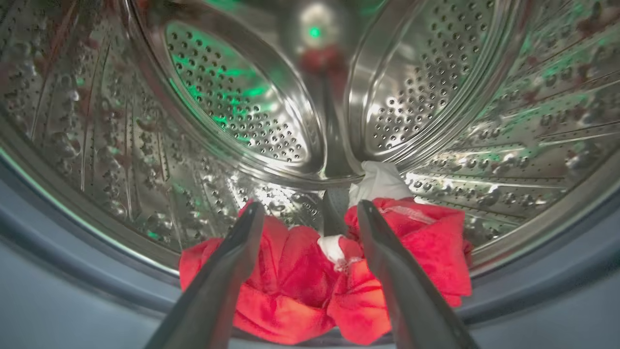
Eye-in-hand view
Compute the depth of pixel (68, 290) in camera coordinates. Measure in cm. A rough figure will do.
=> ~13 cm
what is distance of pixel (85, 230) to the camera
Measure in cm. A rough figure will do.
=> ~15 cm
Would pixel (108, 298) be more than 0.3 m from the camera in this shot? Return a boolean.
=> false
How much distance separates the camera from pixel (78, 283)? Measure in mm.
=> ~134 mm
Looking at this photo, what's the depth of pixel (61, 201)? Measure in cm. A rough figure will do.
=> ~14 cm
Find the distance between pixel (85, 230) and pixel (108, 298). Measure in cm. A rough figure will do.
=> ~5 cm
